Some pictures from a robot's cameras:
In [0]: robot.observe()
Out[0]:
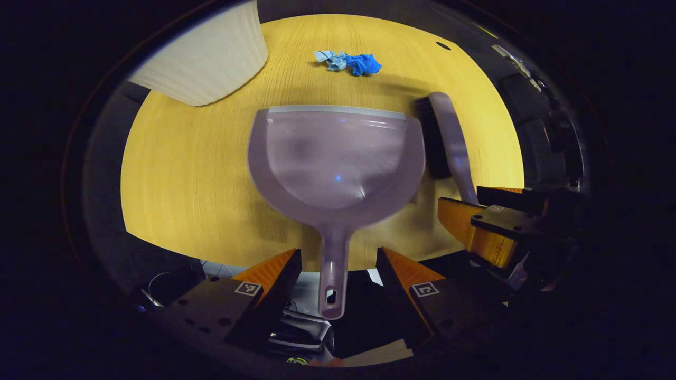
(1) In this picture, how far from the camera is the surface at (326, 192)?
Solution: 19.3 centimetres
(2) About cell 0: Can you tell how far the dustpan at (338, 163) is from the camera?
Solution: 19.2 centimetres
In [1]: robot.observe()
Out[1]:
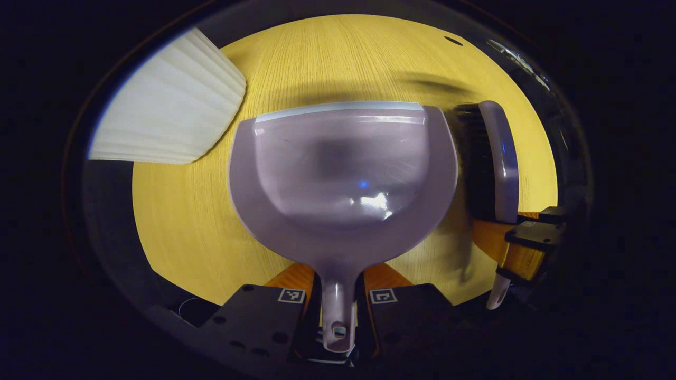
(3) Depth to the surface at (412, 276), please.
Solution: 14.2 centimetres
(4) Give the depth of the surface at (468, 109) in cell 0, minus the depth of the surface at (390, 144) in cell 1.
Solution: 8.5 centimetres
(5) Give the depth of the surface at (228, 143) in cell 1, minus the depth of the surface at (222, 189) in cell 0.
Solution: -4.1 centimetres
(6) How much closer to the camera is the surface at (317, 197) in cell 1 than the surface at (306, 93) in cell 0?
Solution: 5.0 centimetres
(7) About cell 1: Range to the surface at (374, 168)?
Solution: 13.7 centimetres
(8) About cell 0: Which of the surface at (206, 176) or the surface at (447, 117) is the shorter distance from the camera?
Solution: The surface at (447, 117)
